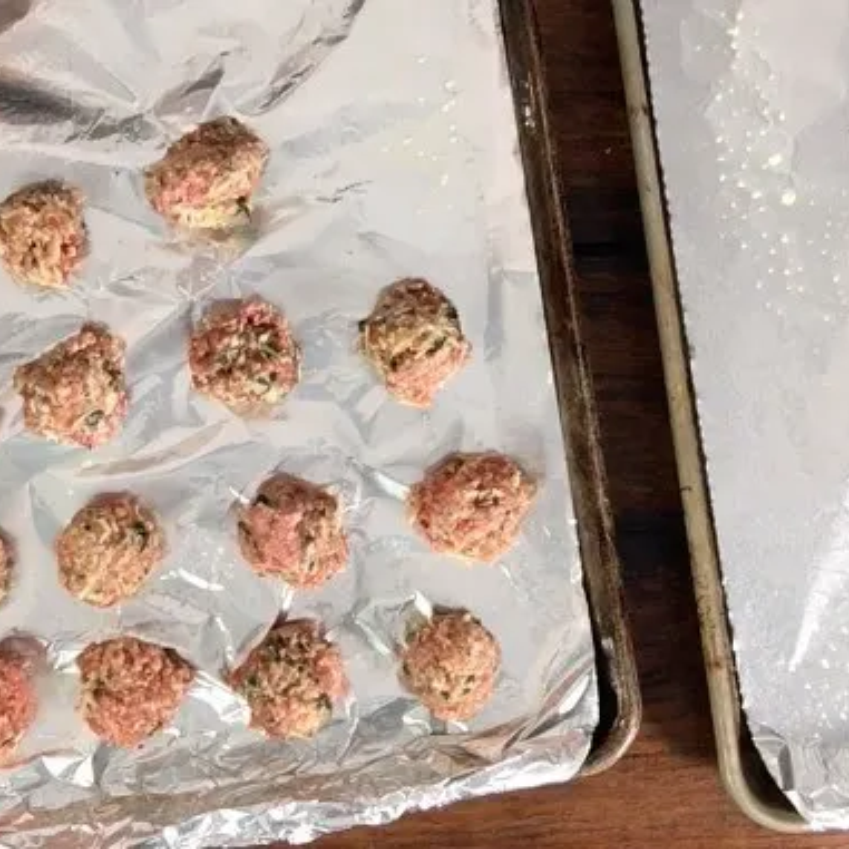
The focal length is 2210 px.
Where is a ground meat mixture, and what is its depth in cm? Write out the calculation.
Pixel: (471, 504)
Opposite edges: (411, 520), (533, 489)
Apparent span = sqrt((533 - 411)^2 + (520 - 489)^2) = 126 px
Real span ≈ 4.4 cm
Distance = focal length * real span / apparent span = 2210 * 4.4 / 126 = 77.2 cm
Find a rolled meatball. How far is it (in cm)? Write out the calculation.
Pixel: (415, 342)
Opposite edges: (406, 279), (424, 406)
Apparent span = sqrt((424 - 406)^2 + (406 - 279)^2) = 128 px
Real span ≈ 4.4 cm
Distance = focal length * real span / apparent span = 2210 * 4.4 / 128 = 76.0 cm
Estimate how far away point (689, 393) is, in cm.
78.1
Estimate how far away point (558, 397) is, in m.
0.778
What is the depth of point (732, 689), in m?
0.779
